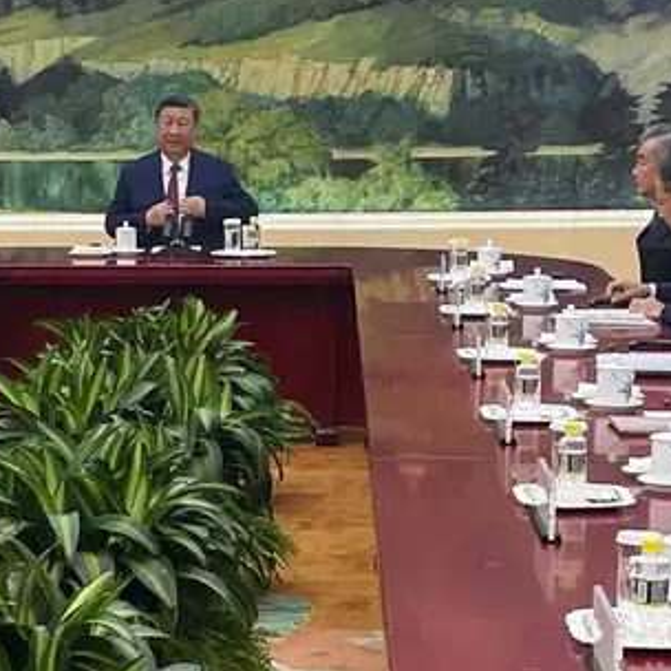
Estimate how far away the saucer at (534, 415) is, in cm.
332.6
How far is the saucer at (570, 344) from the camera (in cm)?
420.7
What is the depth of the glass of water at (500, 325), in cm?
417.6
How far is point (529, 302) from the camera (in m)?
5.023
